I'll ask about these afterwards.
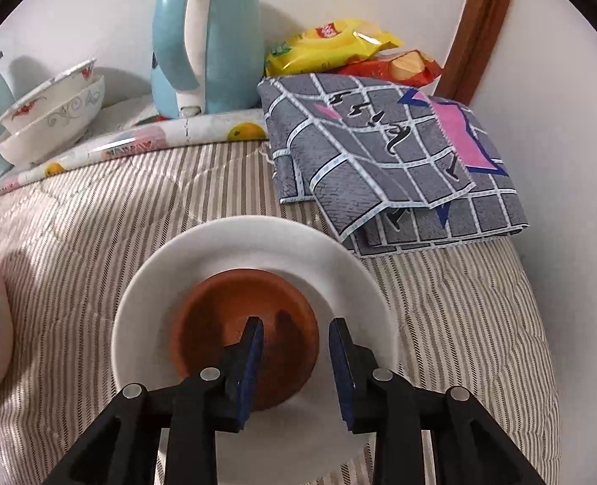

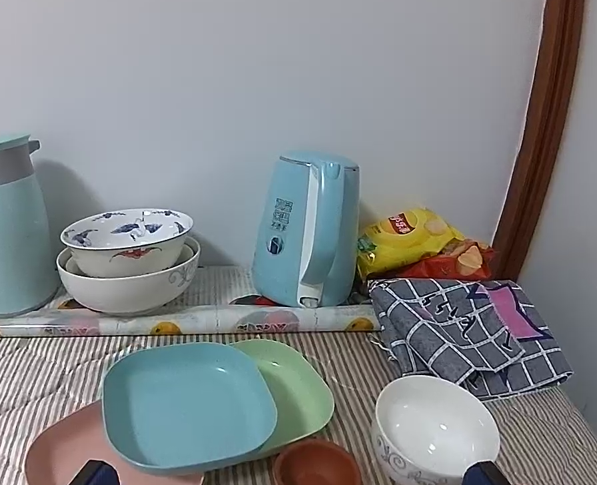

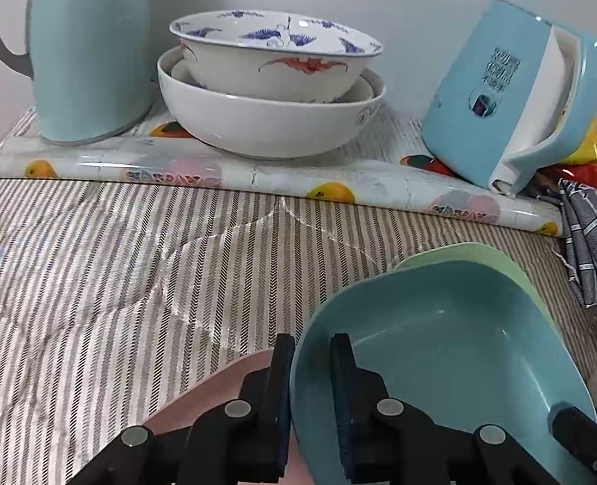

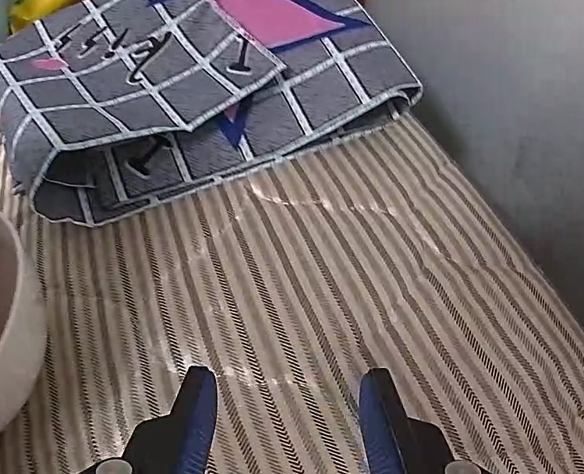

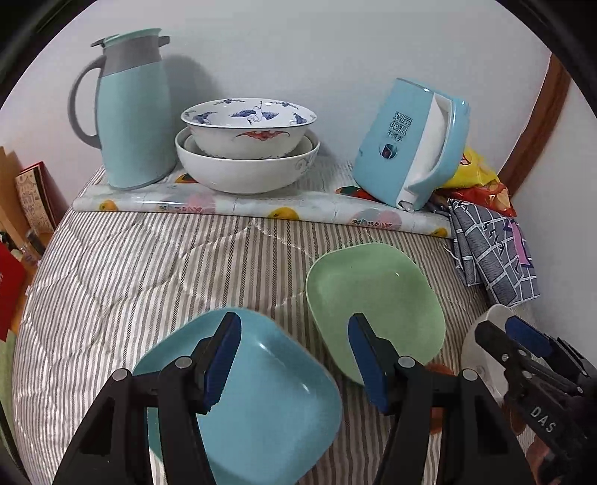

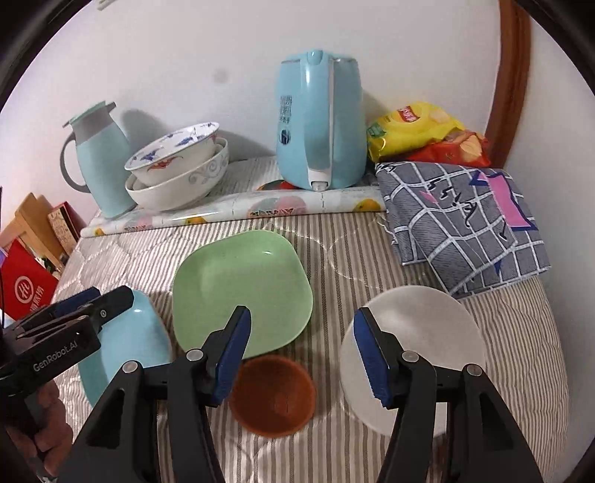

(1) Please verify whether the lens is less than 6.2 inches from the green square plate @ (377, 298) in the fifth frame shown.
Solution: No
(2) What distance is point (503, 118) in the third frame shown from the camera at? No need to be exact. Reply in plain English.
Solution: By my estimate, point (503, 118) in the third frame shown is 10 inches from the camera.
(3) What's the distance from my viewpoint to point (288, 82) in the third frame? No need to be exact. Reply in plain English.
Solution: Point (288, 82) in the third frame has a depth from the camera of 8 inches.
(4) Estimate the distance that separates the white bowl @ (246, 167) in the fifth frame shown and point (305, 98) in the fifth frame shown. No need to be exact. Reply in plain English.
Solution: The real-world distance between the white bowl @ (246, 167) in the fifth frame shown and point (305, 98) in the fifth frame shown is approximately 9 inches.
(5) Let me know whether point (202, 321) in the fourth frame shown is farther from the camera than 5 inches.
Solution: Yes
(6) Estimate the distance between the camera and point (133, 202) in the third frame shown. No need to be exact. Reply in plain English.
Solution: Measured from the camera, point (133, 202) in the third frame shown is 9 inches away.
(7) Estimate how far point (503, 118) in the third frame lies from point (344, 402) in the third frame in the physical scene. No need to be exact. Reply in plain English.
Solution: The estimated distance from point (503, 118) in the third frame to point (344, 402) in the third frame is 12 inches.
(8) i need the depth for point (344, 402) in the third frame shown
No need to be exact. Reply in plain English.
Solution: The camera is separated from point (344, 402) in the third frame shown by 3 inches.
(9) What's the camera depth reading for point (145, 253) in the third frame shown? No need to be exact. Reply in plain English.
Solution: From where the picture was taken, point (145, 253) in the third frame shown is about 8 inches away.
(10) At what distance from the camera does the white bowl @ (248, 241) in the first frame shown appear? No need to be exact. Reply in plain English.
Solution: The picture puts the white bowl @ (248, 241) in the first frame shown at a depth of 5 inches.
